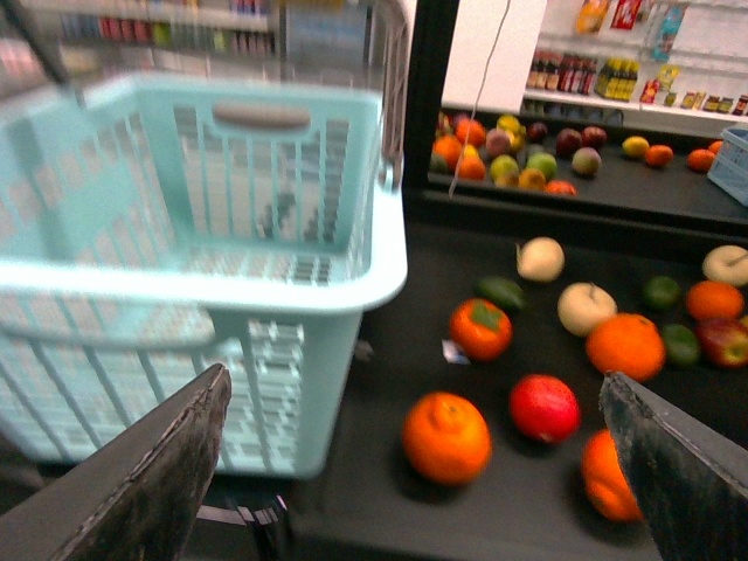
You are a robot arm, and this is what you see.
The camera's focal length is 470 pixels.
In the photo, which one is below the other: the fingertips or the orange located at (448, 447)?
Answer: the orange located at (448, 447)
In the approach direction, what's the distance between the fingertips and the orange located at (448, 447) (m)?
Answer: 0.249
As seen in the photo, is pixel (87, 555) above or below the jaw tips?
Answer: below
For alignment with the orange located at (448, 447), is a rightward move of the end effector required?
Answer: yep
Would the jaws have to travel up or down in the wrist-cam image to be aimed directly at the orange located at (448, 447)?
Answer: down
